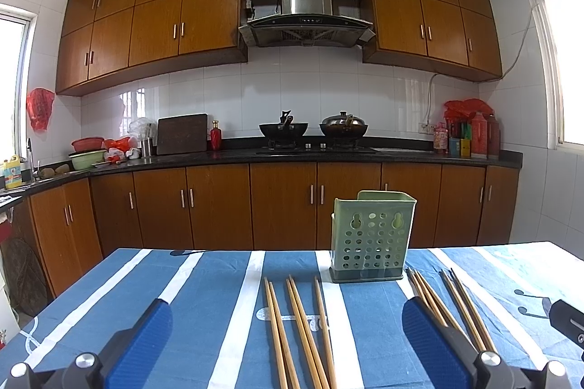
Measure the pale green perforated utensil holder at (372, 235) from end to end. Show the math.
True size ≈ 15.3 cm
Opposite edges: (371, 280), (374, 191)
Size in the image = sqrt((374 - 371)^2 + (280 - 191)^2) = 89 px
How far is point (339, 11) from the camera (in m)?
1.690
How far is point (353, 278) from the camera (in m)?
0.452
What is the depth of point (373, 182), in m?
1.538
